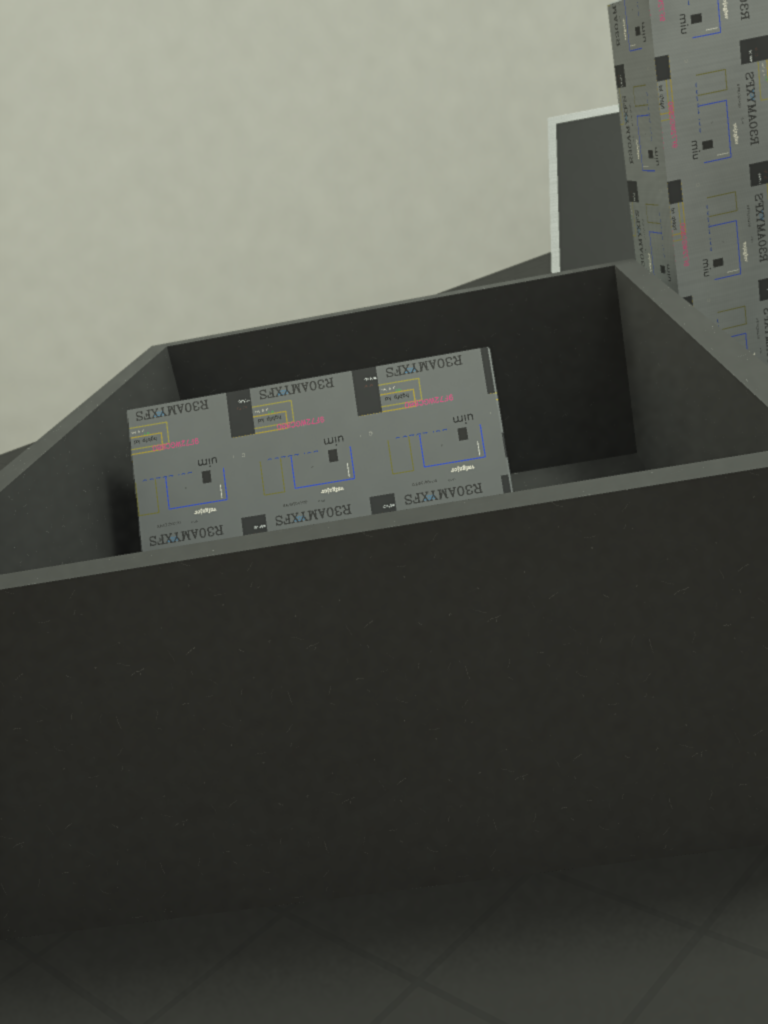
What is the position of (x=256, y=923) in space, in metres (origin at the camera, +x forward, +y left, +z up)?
(0.353, 0.040, -0.128)

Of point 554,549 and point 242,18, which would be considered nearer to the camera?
point 554,549

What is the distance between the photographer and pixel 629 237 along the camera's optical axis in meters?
1.192

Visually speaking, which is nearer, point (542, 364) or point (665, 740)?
point (665, 740)

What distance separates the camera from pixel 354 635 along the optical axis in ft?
1.068

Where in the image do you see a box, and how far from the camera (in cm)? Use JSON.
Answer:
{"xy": [318, 450], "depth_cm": 52.6}

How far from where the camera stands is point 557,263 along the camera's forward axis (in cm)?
121.8

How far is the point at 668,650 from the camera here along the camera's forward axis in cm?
32.2

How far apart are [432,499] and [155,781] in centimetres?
21.3

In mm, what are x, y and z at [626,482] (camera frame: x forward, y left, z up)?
(312, -67, 8)

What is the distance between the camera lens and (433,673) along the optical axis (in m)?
0.328

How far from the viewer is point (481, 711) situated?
0.332 metres

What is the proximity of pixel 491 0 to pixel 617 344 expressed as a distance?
3607 mm

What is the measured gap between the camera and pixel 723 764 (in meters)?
0.334

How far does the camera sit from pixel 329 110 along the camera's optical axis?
341.5cm

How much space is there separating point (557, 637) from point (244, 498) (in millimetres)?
239

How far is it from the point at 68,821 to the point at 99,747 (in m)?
0.029

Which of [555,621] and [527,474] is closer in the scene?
[555,621]
